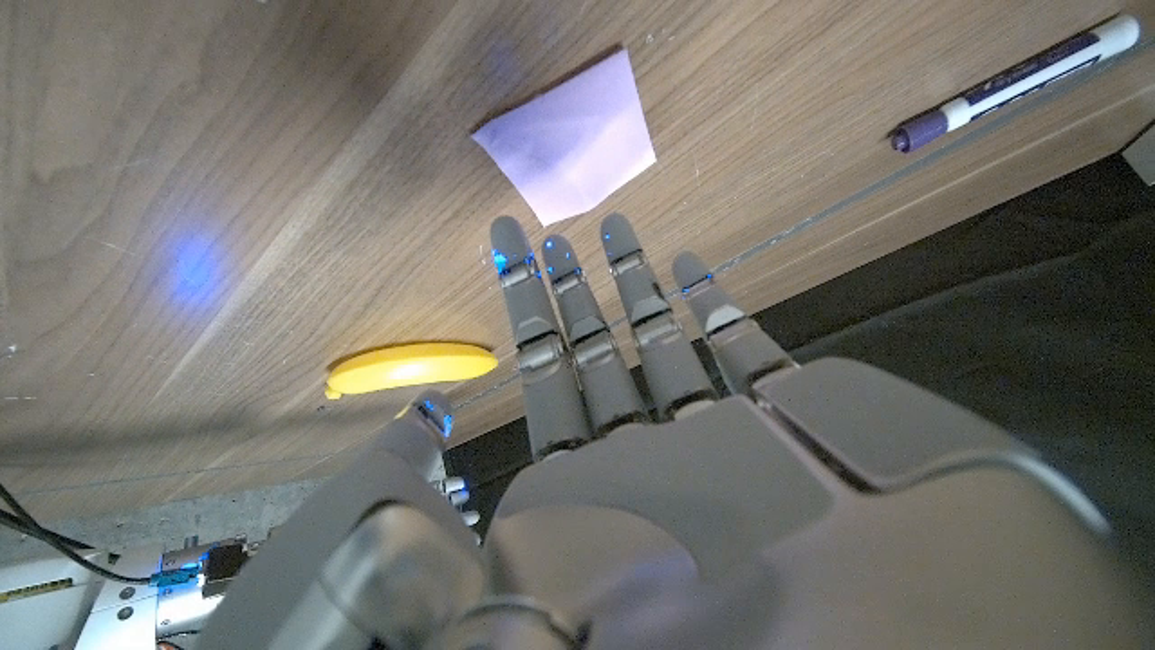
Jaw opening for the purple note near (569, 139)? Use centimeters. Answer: 7.4 cm
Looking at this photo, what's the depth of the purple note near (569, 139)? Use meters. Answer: 0.203 m
